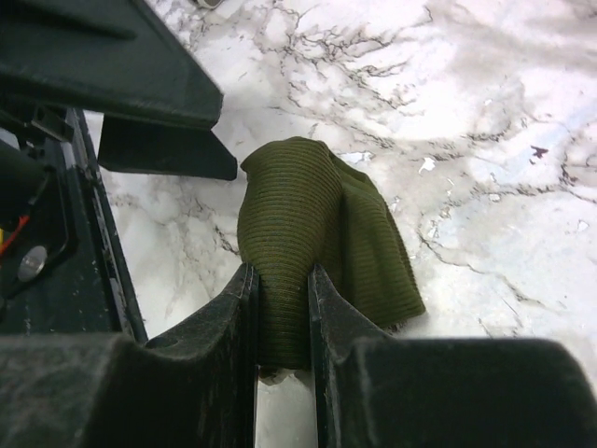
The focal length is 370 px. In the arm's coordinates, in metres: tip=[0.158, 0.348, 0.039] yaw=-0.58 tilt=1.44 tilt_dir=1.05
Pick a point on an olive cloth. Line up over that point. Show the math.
Olive cloth: at (312, 210)
Going straight down, the gripper lands at: (287, 274)
Gap right in the picture: about 0.019 m
Gap up in the picture: about 0.015 m
Picture right, in the arm's axes = (cos(yaw), sin(yaw)) = (cos(-0.58), sin(-0.58)) = (0.836, -0.548)
Picture up, in the arm's axes = (-sin(yaw), cos(yaw)) = (0.548, 0.836)
Move = gap right * picture right + gap up * picture up = 0.019 * (0.836, -0.548) + 0.015 * (0.548, 0.836) = (0.024, 0.002) m
Goal = tip + move = (0.158, 0.348) + (0.024, 0.002) = (0.182, 0.350) m
Distance to move = sqrt(0.024^2 + 0.002^2) = 0.024 m
Lined up before the move (within 0.02 m)? 0.024 >= 0.02, so no
